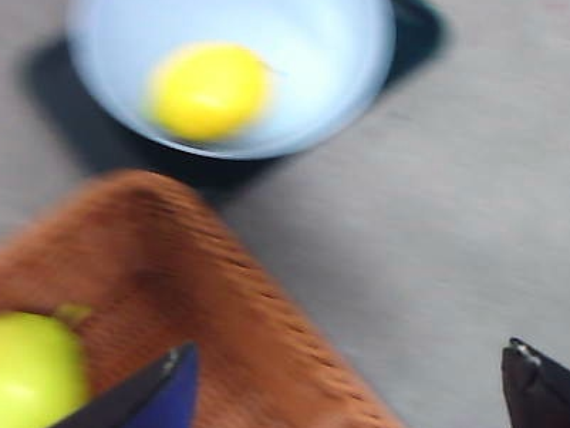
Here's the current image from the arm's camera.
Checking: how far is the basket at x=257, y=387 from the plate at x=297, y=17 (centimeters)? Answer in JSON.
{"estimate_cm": 27.3}

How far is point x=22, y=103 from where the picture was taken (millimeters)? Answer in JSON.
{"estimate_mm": 464}

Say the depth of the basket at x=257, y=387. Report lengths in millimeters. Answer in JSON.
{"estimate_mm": 365}

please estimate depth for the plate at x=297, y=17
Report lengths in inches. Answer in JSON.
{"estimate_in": 19.1}

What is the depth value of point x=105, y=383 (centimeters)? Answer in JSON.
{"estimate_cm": 36.6}

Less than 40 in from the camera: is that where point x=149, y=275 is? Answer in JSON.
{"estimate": true}

